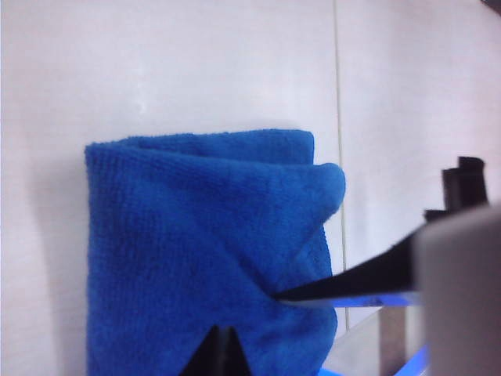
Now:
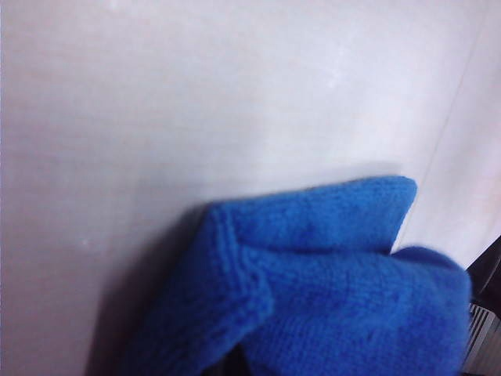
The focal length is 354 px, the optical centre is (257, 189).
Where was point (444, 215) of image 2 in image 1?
[390, 166]
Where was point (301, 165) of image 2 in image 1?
[183, 125]
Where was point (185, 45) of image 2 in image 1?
[77, 72]
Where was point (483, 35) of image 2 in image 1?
[338, 22]
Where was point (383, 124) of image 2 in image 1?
[250, 96]
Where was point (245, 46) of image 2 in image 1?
[112, 67]
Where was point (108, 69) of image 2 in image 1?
[43, 87]
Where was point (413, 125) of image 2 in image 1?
[288, 94]
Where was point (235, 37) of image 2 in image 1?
[104, 64]
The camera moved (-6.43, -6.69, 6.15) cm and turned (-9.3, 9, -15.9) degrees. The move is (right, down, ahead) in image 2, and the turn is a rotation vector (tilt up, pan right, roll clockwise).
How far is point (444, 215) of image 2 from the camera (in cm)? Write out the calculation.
Same point in image 1: (390, 166)
Lens distortion: small
Without the rotation = (390, 166) rotated by (9.3, -9, 15.9) degrees = (341, 139)
Parallax in x = 341 - 444 = -103 px
Pixels from centre = 341 - 257 = 84 px
Depth = (focal length × move right - pixels from centre × move ahead) / parallax = (354 × (-6.43) - 84 × 6.15) / (-103) = (-2276.22 - 516.6) / (-103) = -2792.82 / (-103) = 27.1 cm
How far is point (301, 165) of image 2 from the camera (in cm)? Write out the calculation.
Same point in image 1: (183, 125)
Lens distortion: small
Without the rotation = (183, 125) rotated by (9.3, -9, 15.9) degrees = (149, 32)
Parallax in x = 149 - 301 = -152 px
Pixels from centre = 149 - 257 = -108 px
Depth = (focal length × move right - pixels from centre × move ahead) / parallax = (354 × (-6.43) - (-108) × 6.15) / (-152) = (-2276.22 - (-664.2)) / (-152) = -1612.02 / (-152) = 10.6 cm
